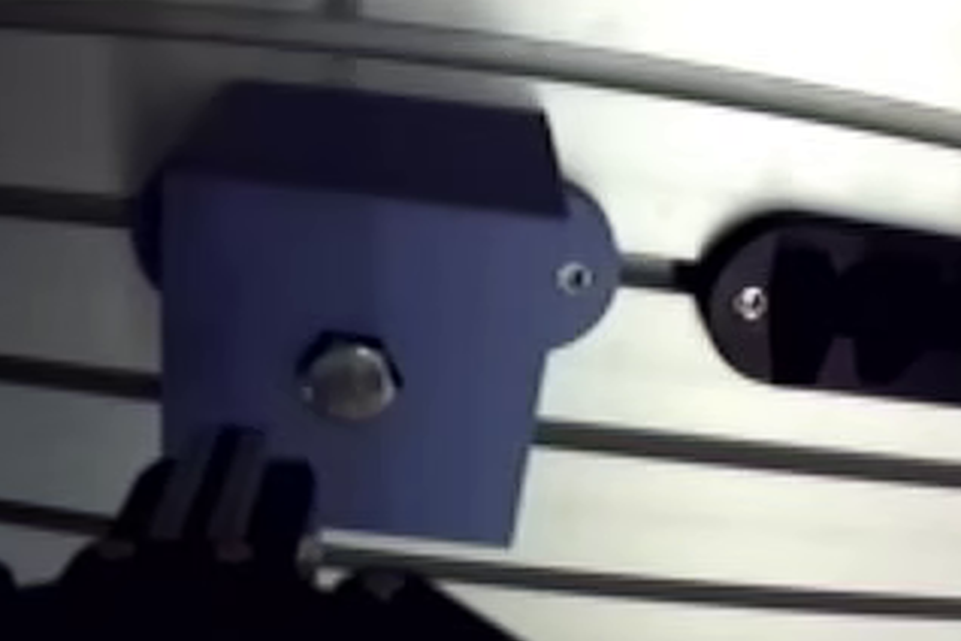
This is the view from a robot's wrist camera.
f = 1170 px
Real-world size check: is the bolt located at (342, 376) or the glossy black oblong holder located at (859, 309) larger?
the glossy black oblong holder

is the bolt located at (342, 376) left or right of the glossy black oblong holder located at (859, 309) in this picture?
left

